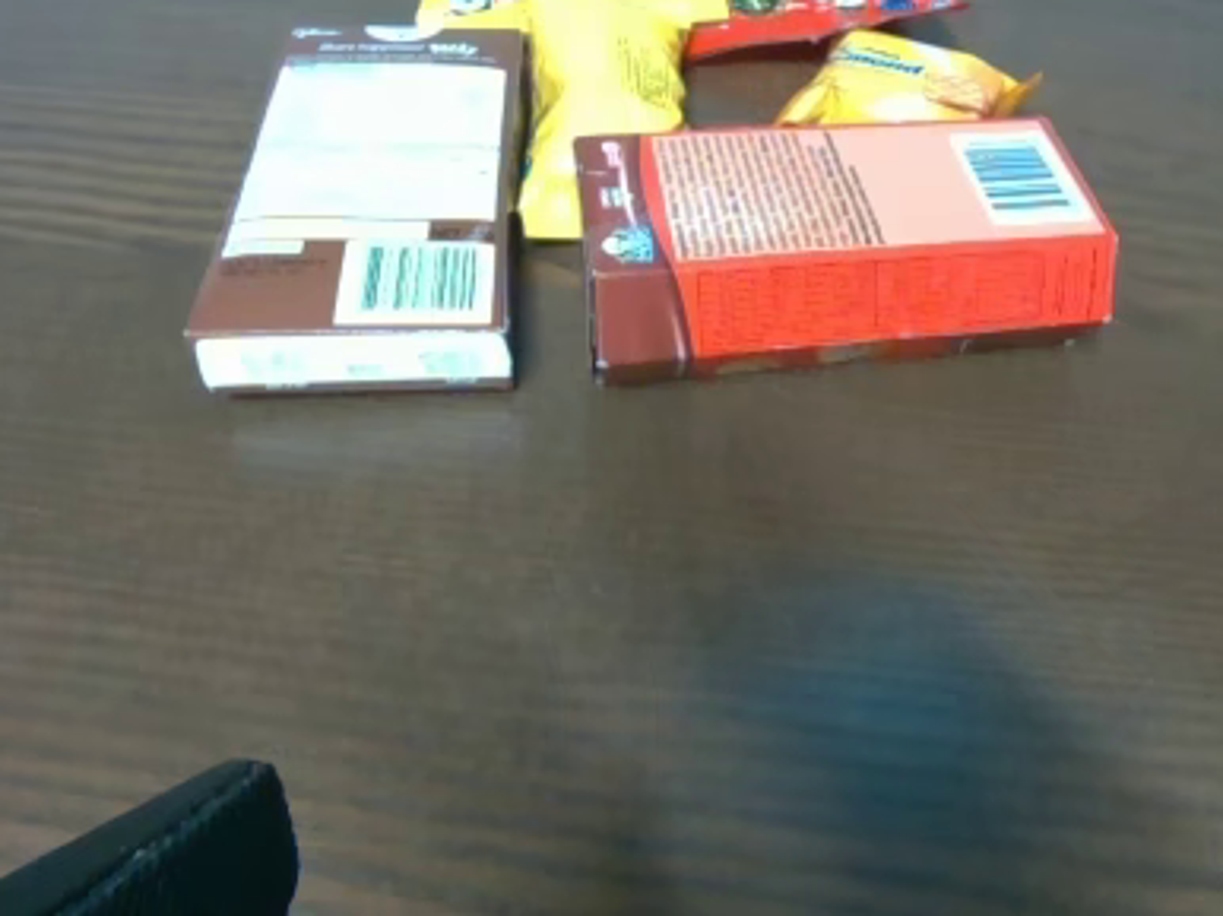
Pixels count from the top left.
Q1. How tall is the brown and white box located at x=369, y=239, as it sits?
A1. 29 mm

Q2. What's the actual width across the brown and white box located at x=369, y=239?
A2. 73 mm

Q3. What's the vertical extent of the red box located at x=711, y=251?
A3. 44 mm

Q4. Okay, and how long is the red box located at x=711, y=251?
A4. 137 mm

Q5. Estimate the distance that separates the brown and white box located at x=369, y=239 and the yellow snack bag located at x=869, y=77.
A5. 173 mm

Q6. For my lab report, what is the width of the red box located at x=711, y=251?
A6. 66 mm

